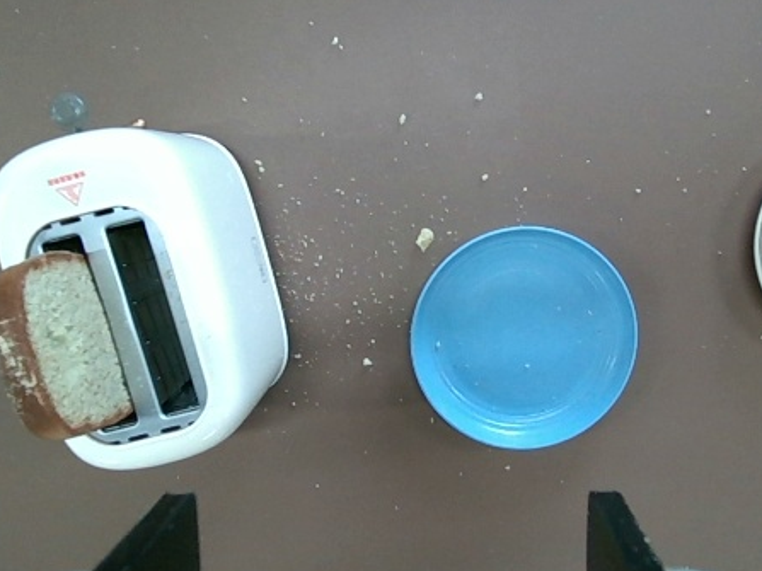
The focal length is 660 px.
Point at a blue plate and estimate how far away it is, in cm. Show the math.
Location: (524, 321)
Opposite edges: (411, 337), (636, 337)
Size in the image = 636 - 411 = 225 px
Physical size ≈ 19.7 cm
Distance = focal length × physical size / size in the image = 660 × 19.7 / 225 = 57.8 cm
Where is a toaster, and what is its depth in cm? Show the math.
Location: (149, 201)
Opposite edges: (93, 132), (199, 452)
Size in the image = √((199 - 93)² + (452 - 132)²) = 337 px
Physical size ≈ 21.5 cm
Distance = focal length × physical size / size in the image = 660 × 21.5 / 337 = 42.1 cm
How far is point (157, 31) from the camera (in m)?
0.551
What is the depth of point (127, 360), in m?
0.425
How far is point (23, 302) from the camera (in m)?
0.344
